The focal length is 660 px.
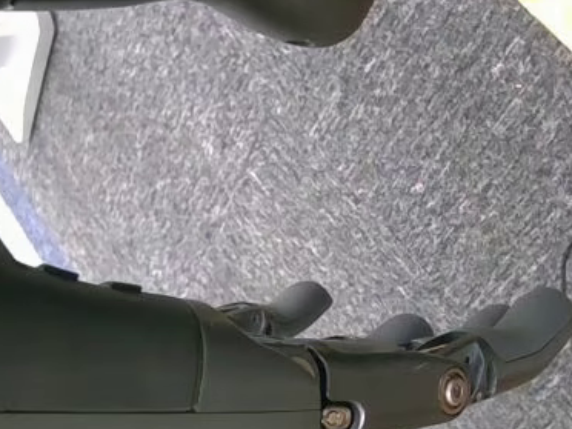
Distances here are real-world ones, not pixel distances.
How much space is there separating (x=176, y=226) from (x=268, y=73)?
0.303m

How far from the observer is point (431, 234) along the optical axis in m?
0.662

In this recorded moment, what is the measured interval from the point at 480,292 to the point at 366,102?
22.9 cm

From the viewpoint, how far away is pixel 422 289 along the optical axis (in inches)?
26.99

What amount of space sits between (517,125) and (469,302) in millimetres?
186

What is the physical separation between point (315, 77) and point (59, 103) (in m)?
0.588

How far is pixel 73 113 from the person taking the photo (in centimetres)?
113.8

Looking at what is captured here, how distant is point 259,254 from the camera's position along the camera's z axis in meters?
0.865

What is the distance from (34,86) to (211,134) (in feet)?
1.498

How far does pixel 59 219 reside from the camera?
1251 millimetres

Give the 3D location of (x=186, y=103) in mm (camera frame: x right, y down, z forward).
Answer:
(-126, -146, 912)

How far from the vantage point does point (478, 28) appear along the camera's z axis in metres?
0.576

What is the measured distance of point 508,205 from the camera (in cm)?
59.2

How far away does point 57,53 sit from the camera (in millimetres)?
1137

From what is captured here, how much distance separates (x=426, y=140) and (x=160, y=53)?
444 mm

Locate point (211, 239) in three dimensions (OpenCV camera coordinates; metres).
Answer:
(-0.097, 0.034, 0.934)

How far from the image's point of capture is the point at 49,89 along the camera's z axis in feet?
3.863

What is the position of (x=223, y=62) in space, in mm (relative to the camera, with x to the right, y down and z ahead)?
(-72, -187, 843)
